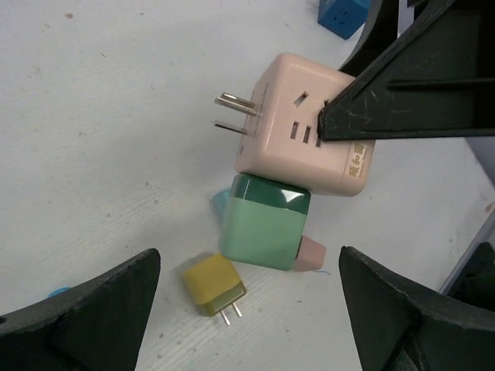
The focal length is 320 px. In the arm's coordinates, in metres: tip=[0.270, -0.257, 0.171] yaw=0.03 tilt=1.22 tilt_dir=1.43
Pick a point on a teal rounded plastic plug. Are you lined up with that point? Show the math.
Teal rounded plastic plug: at (265, 215)
Spot straight below the gripper: (239, 256)
Offset right in the image ≈ 0.010 m
Offset up in the image ≈ 0.020 m
Image right, in the arm's axes = (cos(yaw), sin(yaw)) = (cos(0.03), sin(0.03)) = (1.000, 0.030)
Image up, in the arm's axes = (-sin(yaw), cos(yaw)) = (-0.030, 1.000)
Move = offset right * image right + offset up * image up = 0.010 * (1.000, 0.030) + 0.020 * (-0.030, 1.000) = (0.009, 0.020) m
Target = tip + move = (0.270, -0.257) + (0.009, 0.020) = (0.279, -0.237) m
Length of the move = sqrt(0.009^2 + 0.020^2) = 0.022 m
Lined up (within 0.02 m)? 0.022 >= 0.02, so no
